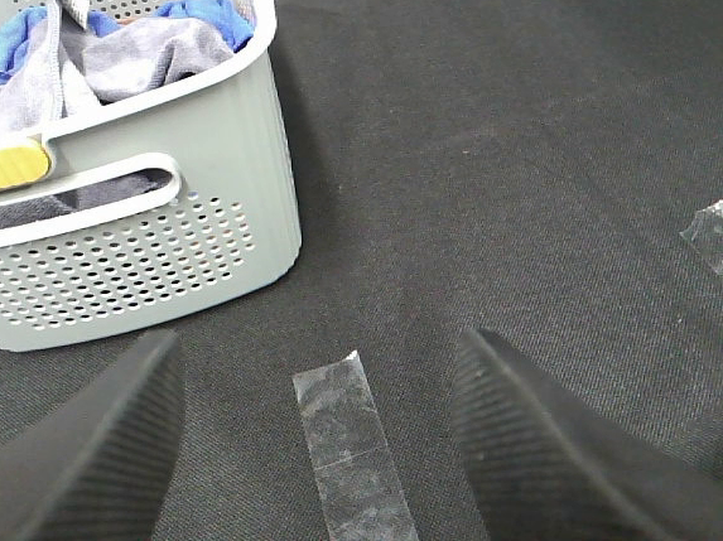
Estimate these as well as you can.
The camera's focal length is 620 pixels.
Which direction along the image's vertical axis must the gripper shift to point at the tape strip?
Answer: down
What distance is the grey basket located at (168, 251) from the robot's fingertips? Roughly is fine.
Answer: 266 millimetres
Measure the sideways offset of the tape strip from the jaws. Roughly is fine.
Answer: right 19 millimetres
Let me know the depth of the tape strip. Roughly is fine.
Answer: 365 millimetres
